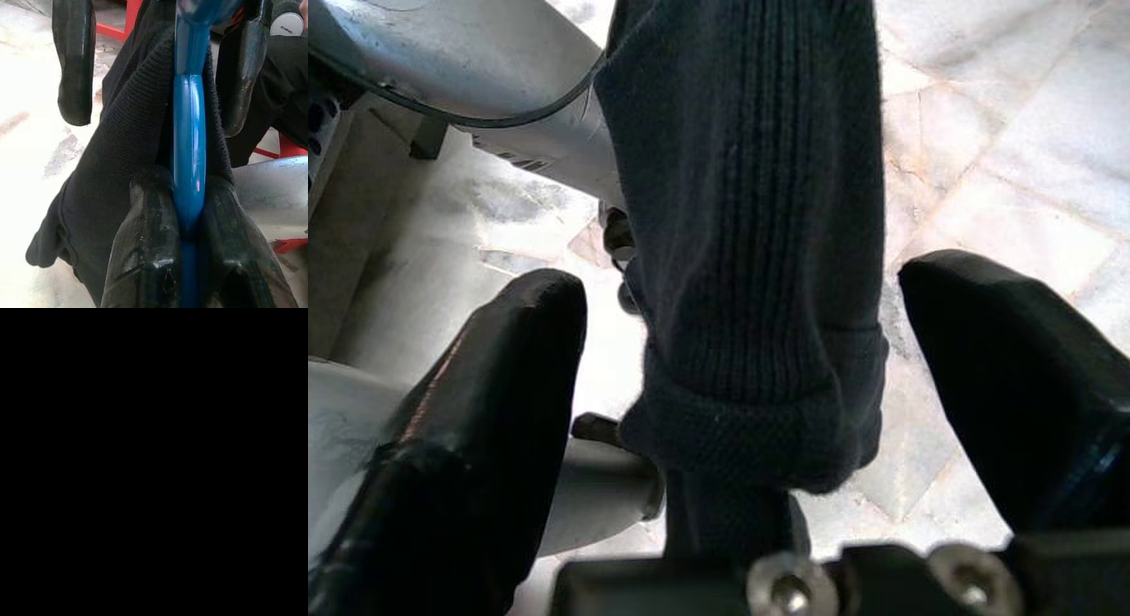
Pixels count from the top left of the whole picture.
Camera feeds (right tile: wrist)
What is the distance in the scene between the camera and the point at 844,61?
0.063 meters

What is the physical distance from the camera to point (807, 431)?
67 mm

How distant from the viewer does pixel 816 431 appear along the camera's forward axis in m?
0.067

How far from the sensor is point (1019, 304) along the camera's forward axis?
7.3cm

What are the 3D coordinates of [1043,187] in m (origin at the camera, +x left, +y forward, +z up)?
(-0.533, 0.841, 0.189)

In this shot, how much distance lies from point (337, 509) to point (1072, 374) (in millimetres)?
87

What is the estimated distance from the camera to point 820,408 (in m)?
0.068

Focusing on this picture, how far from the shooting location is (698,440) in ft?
0.221

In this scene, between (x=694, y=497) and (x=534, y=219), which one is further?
(x=534, y=219)

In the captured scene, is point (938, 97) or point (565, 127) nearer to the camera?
point (565, 127)

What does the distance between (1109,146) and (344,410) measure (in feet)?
3.523

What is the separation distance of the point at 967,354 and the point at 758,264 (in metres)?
0.040

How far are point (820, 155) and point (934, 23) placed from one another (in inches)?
46.40

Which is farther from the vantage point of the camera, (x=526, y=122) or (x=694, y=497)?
(x=526, y=122)

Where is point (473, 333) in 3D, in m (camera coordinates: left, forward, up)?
(0.034, 0.071, -0.004)

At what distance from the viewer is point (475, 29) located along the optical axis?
9.94 inches

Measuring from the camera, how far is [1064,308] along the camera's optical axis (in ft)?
0.237
